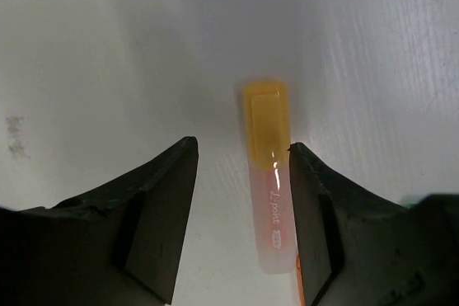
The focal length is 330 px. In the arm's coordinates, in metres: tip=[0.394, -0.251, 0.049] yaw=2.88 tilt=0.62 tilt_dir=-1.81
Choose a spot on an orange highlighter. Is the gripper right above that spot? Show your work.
Orange highlighter: pixel (266, 105)
Going straight down, the gripper lands at: (244, 129)
Gap right in the image ~ 0.012 m
Gap up in the image ~ 0.015 m
Image right, in the arm's axes = (cos(yaw), sin(yaw)) = (cos(2.88), sin(2.88)) = (-0.966, 0.259)
Image up, in the arm's axes = (-sin(yaw), cos(yaw)) = (-0.259, -0.966)
Move = gap right * image right + gap up * image up = 0.012 * (-0.966, 0.259) + 0.015 * (-0.259, -0.966) = (-0.015, -0.011) m
Target = tip + move = (0.394, -0.251) + (-0.015, -0.011) = (0.379, -0.262) m
Length of the move = sqrt((-0.015)**2 + (-0.011)**2) = 0.019 m
Lined up (within 0.02 m)? 0.019 < 0.02, so yes
